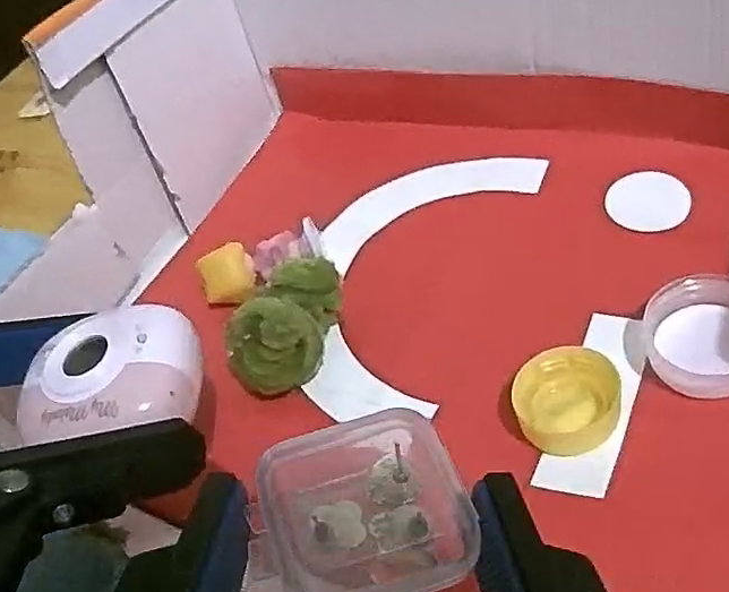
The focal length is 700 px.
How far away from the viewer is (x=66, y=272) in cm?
24.7

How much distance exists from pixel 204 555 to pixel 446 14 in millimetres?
237

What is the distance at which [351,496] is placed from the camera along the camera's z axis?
11.2 centimetres

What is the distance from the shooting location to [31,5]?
1099 millimetres

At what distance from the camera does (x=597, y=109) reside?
0.261 meters

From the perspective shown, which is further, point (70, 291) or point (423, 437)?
point (70, 291)

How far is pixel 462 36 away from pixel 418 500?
8.44 inches

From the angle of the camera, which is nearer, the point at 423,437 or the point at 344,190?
the point at 423,437

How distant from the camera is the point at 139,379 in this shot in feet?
0.518

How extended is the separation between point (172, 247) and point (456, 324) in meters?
0.135

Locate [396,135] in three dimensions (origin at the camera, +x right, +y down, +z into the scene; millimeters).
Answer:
(14, -71, 304)

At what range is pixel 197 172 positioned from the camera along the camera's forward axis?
297mm

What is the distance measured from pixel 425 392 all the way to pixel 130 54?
0.561ft

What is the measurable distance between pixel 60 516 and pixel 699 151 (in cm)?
24.8

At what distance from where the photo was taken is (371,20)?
28.1 cm

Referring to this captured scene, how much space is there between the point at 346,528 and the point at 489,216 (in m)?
0.171

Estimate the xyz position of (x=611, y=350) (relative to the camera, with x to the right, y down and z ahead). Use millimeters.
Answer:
(75, 16, 203)

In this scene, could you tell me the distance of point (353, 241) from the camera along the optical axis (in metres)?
0.266

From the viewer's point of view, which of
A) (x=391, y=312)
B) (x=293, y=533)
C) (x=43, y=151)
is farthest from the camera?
(x=43, y=151)

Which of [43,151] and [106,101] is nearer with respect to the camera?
[106,101]

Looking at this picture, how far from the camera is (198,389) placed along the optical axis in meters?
0.166

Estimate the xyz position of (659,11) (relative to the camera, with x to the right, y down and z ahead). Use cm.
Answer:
(10.6, -10.3, 22.2)

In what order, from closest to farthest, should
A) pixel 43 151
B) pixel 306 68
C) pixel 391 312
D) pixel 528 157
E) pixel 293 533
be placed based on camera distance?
pixel 293 533, pixel 391 312, pixel 528 157, pixel 306 68, pixel 43 151
